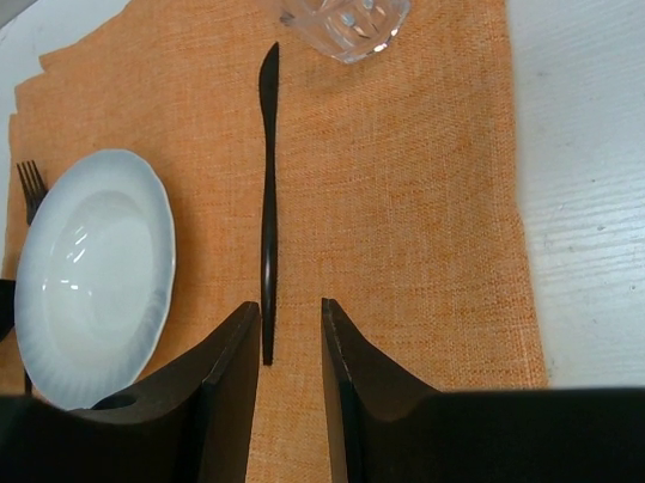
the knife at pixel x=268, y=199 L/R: left
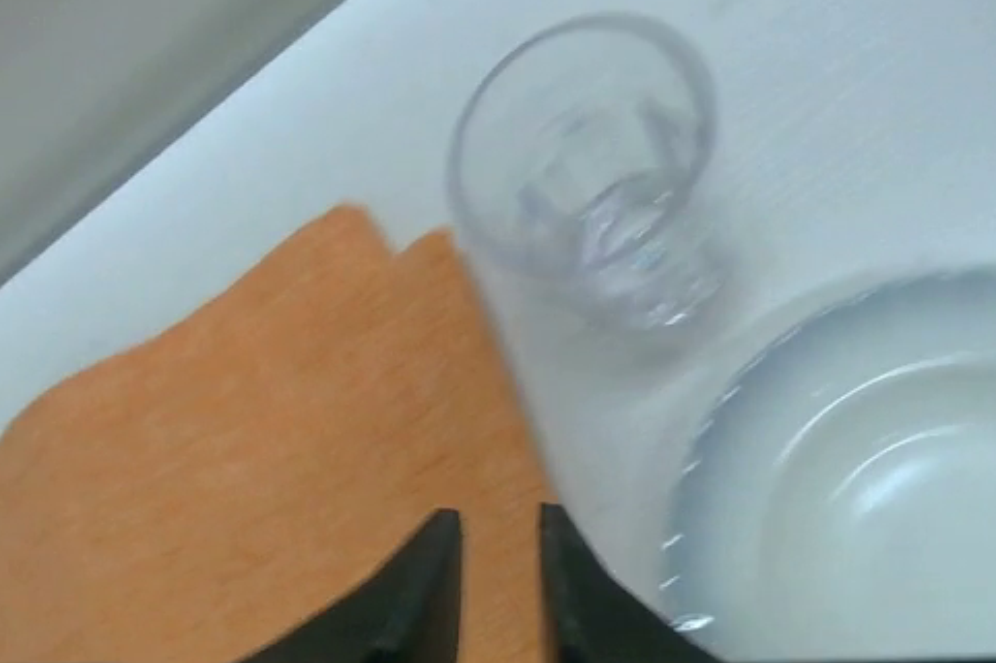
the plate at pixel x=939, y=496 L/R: right
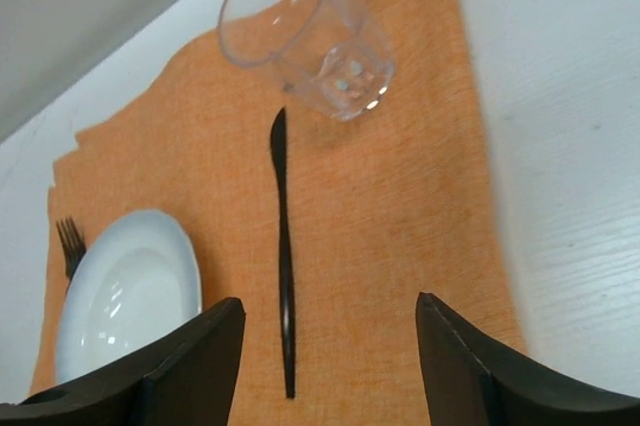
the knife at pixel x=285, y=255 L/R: left
